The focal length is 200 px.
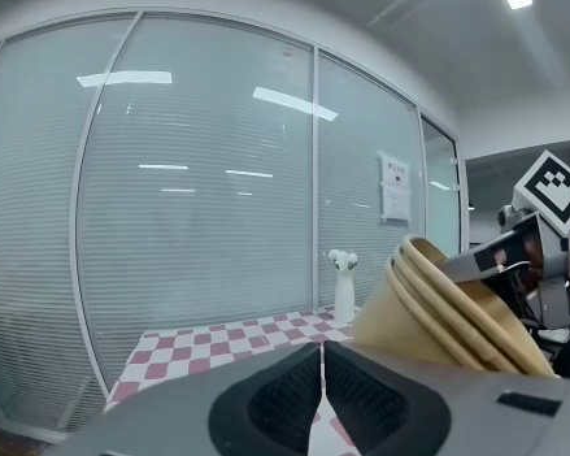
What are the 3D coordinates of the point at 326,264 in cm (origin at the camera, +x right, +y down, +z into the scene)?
(22.3, 19.8, 102.8)

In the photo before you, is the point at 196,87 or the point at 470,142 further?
the point at 470,142

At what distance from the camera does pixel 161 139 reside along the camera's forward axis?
2.529 feet

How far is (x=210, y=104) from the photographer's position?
84.8cm

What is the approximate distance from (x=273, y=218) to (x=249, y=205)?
0.125m

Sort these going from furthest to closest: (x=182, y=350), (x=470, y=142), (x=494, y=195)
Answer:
(x=494, y=195)
(x=470, y=142)
(x=182, y=350)

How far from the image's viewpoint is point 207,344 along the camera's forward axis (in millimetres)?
614

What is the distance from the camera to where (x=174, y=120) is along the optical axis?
790 millimetres

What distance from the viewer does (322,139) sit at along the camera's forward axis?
1054mm

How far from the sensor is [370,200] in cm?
116.9

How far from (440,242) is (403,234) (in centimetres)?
72.0

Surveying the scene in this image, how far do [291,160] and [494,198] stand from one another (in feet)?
16.704

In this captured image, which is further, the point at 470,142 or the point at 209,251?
the point at 470,142

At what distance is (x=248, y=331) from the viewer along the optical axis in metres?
0.720

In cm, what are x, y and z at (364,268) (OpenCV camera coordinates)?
(48.8, 25.0, 112.8)

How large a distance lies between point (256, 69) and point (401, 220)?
135.7cm

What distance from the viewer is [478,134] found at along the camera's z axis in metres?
1.649

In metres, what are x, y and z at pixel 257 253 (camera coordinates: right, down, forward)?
(-0.128, 0.120, 0.907)

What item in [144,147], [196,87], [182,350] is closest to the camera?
[182,350]

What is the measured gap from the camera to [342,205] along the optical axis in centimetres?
108.4

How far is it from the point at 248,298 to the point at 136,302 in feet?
1.597

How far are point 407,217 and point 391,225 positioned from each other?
0.197 m
